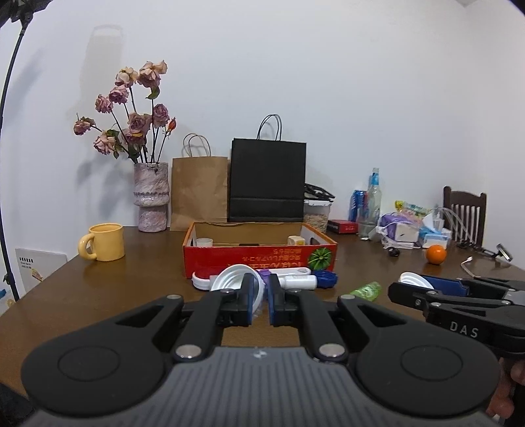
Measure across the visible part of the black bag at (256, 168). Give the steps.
Physical span ≈ 25.3 cm
Edge pixels: (230, 167), (305, 170)
Span in the image = √((305 − 230)² + (170 − 167)²) = 75 px
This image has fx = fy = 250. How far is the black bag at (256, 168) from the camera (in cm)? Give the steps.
Distance = focal length × physical span / span in the image = 250 × 25.3 / 75 = 84.3 cm
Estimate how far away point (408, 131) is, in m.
0.953
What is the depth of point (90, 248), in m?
0.515
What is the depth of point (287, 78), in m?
0.849
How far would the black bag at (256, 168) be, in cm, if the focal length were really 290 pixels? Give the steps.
Distance = focal length × physical span / span in the image = 290 × 25.3 / 75 = 97.8 cm
